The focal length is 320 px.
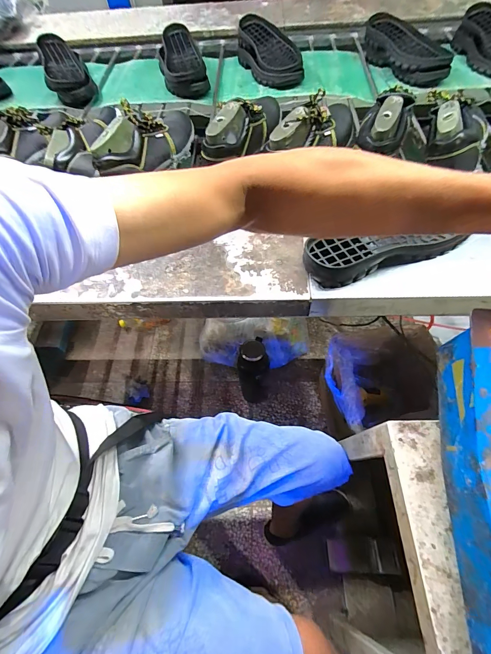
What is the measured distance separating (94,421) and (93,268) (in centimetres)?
40.5

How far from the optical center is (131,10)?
117.2 centimetres

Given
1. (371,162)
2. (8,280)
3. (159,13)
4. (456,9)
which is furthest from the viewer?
(159,13)

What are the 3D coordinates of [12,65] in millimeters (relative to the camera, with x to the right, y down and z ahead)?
(-780, -875, 1069)

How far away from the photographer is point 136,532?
444 mm

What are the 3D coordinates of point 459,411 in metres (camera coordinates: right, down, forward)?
(0.216, 0.085, 0.322)

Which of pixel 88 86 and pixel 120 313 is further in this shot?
pixel 88 86

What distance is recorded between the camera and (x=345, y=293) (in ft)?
1.583

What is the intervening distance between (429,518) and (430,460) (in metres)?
0.065

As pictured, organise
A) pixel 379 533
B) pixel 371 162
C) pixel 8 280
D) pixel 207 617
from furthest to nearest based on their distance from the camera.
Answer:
pixel 379 533
pixel 207 617
pixel 371 162
pixel 8 280

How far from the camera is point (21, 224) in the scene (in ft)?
0.593

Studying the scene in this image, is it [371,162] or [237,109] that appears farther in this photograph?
[237,109]

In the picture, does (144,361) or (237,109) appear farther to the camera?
(144,361)

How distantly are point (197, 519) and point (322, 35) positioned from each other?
1.377 m

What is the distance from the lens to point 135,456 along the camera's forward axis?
479mm

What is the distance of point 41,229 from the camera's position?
19.1 centimetres

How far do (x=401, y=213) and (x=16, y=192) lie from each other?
27.7cm

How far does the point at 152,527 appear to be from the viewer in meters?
0.443

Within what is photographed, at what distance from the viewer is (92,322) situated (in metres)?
1.308

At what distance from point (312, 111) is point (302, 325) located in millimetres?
688

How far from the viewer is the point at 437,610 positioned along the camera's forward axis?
324mm

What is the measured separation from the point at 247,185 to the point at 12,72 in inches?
52.04

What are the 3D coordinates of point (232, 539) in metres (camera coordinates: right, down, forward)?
(-0.037, 0.606, 0.910)
